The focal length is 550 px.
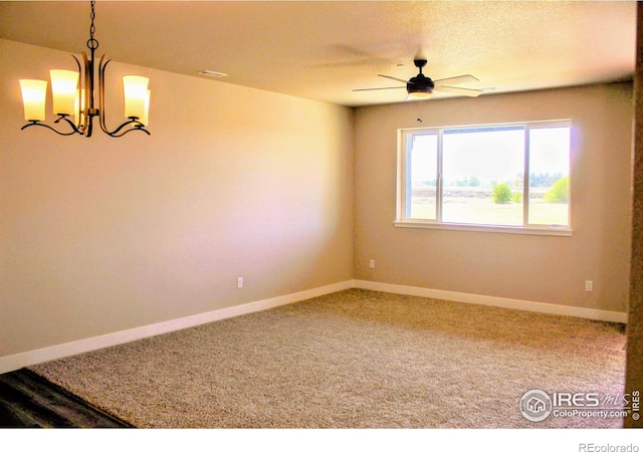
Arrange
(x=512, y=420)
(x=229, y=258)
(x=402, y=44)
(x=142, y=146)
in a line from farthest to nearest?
(x=229, y=258)
(x=142, y=146)
(x=402, y=44)
(x=512, y=420)

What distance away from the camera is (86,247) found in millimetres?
4535

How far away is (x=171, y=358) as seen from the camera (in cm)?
438

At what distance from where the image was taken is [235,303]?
230 inches

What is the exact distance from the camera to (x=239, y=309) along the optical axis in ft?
19.3

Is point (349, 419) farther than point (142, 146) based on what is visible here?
No

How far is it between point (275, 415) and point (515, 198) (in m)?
4.20

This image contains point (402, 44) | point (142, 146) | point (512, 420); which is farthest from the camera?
point (142, 146)

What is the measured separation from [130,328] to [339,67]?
296 centimetres

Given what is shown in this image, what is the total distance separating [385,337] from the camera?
4.98 m

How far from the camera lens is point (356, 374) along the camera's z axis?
4027mm

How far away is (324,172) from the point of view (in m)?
6.96

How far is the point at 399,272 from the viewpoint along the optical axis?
7.12 metres

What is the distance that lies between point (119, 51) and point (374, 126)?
12.2 feet

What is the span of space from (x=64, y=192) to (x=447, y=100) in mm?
4395

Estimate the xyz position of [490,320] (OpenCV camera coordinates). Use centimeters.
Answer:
(174, 97, 565)

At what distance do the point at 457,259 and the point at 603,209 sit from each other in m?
1.70

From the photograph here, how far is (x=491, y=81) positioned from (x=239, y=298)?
3420mm

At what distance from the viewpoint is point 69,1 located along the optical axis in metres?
3.18

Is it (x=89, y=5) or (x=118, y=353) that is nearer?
(x=89, y=5)

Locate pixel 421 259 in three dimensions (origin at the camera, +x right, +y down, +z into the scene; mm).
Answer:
(1260, 424, 6938)

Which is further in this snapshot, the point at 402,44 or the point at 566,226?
the point at 566,226

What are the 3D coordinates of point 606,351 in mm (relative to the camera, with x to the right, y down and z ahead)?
(2389, 1049, 4617)
